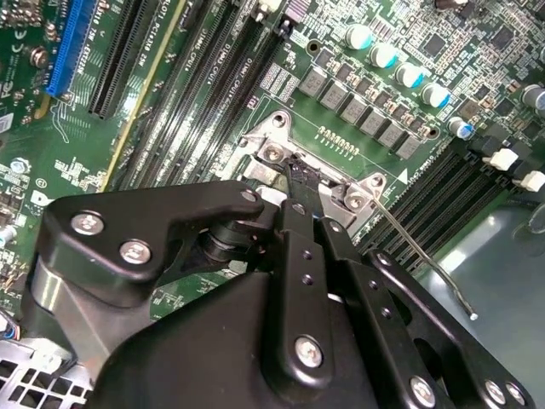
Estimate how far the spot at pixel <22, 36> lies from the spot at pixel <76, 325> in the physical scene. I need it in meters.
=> 0.090 meters
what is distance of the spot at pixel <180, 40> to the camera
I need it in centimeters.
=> 13.2 centimeters
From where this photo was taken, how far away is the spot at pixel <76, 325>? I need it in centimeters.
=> 6.6 centimeters
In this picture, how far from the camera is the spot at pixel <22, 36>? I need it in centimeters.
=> 10.1 centimeters
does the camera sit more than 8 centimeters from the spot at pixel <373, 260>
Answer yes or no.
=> yes
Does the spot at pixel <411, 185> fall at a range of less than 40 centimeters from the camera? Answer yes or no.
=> yes
